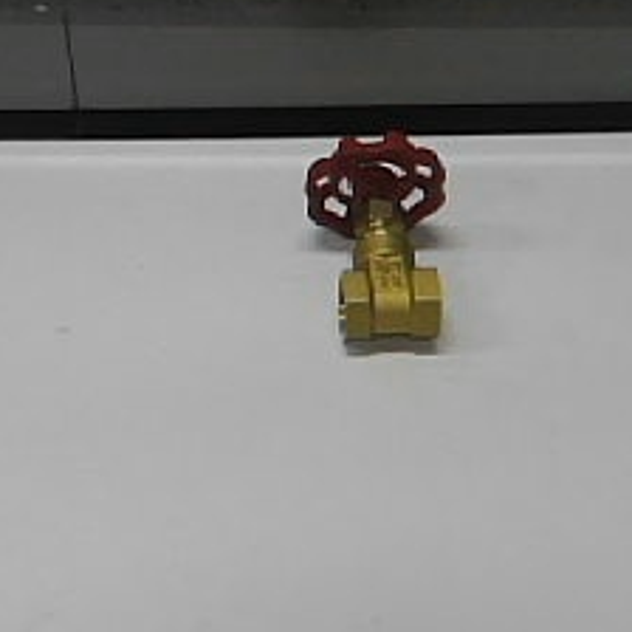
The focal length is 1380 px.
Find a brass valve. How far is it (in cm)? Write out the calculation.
Pixel: (376, 190)
Opposite edges: (376, 142), (376, 342)
Apparent size = 342 - 142 = 200 px
True size: about 7.5 cm
Distance from the camera = focal length * true size / apparent size = 1380 * 7.5 / 200 = 51.8 cm
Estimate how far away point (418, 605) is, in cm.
41.0
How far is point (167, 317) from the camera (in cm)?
49.5
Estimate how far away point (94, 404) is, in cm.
46.3
